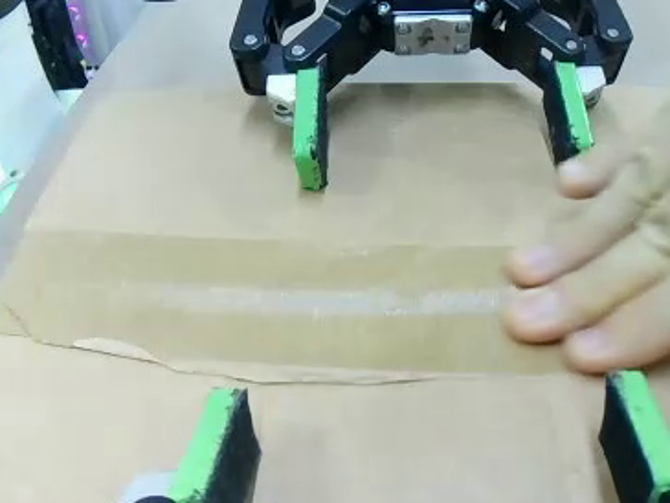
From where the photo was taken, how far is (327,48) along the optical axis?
0.245 metres

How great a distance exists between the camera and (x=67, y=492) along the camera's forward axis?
15.2 cm

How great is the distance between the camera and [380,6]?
0.807 ft

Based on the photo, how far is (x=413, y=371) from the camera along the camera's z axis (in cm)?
18.5

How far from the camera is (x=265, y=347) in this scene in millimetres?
192

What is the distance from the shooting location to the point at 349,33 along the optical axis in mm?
249

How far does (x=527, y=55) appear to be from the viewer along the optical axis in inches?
9.70

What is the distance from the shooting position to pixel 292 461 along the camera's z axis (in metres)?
0.159

